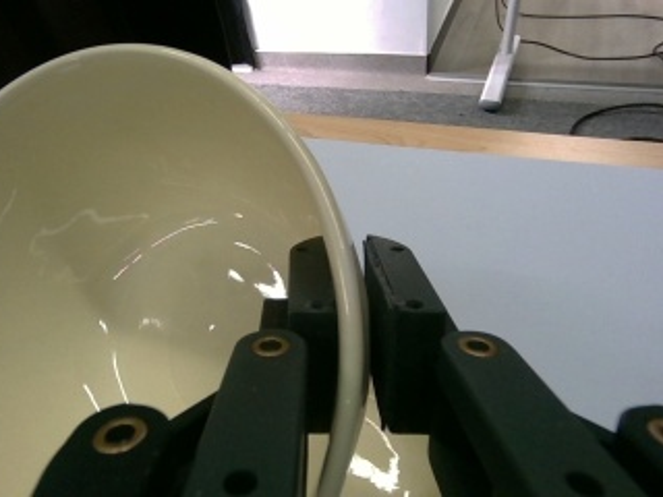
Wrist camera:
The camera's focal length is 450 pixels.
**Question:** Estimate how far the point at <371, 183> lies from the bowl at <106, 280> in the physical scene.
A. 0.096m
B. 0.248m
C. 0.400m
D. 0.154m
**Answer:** B

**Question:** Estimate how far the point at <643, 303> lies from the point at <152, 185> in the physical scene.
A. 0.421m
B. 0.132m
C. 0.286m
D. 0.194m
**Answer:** C

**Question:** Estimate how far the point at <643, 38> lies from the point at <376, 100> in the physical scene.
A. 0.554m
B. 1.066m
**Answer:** B

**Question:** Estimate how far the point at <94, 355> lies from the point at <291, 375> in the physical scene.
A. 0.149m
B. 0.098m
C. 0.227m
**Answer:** A

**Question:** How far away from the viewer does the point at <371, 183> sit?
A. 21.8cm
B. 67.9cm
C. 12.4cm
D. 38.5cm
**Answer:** D

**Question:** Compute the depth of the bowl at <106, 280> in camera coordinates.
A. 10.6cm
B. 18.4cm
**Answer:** B

